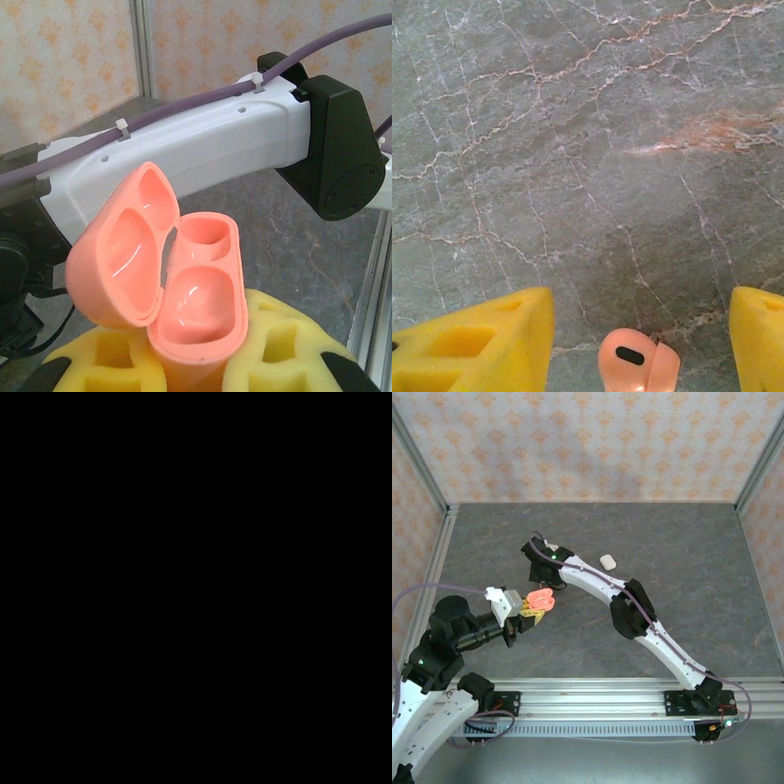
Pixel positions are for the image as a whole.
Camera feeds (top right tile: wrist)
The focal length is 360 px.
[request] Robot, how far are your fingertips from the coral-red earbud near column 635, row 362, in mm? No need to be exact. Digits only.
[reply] 14
